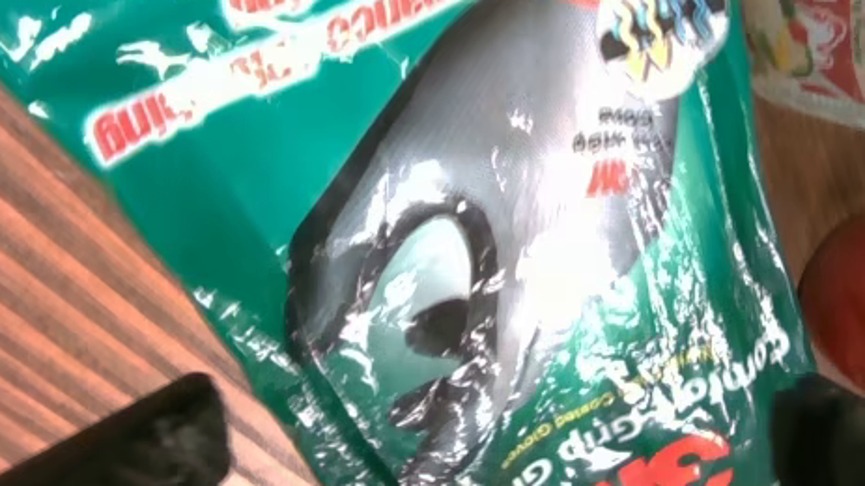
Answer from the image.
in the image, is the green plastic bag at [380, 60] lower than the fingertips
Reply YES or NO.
NO.
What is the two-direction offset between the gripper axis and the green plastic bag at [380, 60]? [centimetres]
Aligning the claw with the green plastic bag at [380, 60] in the gripper's frame takes 2.2 cm left and 4.5 cm up.
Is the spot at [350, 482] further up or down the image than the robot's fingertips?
The spot at [350, 482] is further down in the image.
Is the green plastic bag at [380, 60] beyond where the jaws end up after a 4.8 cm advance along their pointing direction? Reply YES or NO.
NO
